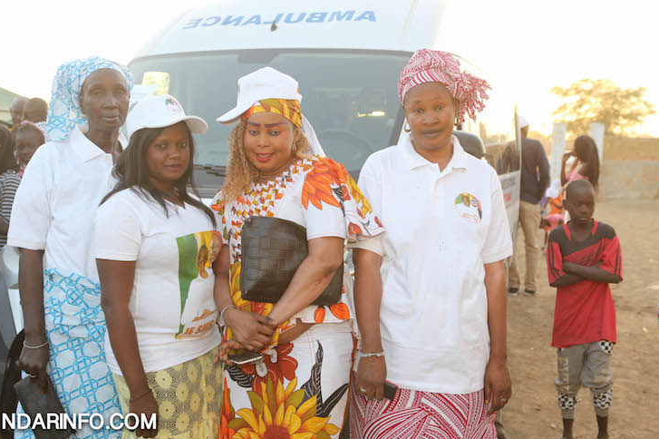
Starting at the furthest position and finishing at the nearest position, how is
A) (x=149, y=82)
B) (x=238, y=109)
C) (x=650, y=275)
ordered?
(x=650, y=275) → (x=149, y=82) → (x=238, y=109)

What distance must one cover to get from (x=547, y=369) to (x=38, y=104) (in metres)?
5.23

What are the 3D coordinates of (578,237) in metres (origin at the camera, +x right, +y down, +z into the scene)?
(1.55, 0.11, 3.79)

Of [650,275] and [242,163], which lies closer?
[242,163]

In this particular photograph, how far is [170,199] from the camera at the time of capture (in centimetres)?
221

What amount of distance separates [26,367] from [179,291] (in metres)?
0.67

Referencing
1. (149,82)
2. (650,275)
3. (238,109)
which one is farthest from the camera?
(650,275)

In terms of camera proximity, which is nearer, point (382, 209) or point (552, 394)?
point (382, 209)

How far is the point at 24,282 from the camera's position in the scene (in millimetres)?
2251

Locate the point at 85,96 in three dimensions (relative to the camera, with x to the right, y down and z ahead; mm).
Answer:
(-957, -482, 2365)

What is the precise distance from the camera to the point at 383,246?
2241 mm

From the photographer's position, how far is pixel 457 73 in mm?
2238

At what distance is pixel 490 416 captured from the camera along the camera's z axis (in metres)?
2.32

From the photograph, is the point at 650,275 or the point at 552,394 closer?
the point at 552,394

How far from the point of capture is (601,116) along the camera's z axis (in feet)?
141

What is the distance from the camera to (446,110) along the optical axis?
2228 mm

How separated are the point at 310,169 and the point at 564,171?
7.00m

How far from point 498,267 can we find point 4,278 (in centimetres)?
269

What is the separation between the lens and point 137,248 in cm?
200

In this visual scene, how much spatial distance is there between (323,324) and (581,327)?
216cm

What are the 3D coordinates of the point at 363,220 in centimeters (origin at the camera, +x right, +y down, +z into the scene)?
(12, 0, 209)

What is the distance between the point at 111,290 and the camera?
6.49ft

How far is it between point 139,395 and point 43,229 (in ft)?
2.44
